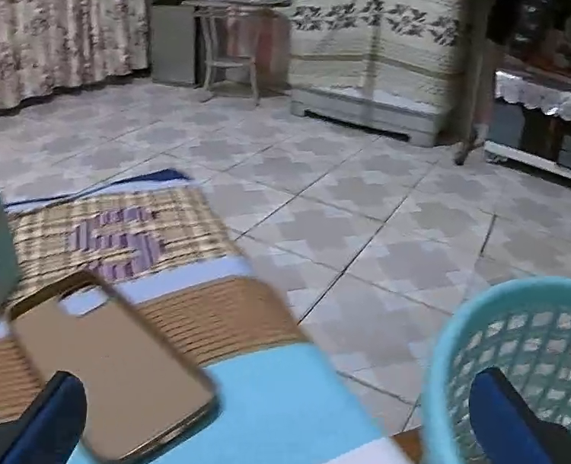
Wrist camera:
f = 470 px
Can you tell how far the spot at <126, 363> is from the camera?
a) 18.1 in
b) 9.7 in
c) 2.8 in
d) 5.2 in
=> b) 9.7 in
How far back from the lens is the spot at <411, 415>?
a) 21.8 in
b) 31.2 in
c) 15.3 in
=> b) 31.2 in
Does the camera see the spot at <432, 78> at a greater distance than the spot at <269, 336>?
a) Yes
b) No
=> a) Yes
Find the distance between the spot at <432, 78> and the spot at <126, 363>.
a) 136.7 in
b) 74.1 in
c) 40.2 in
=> b) 74.1 in
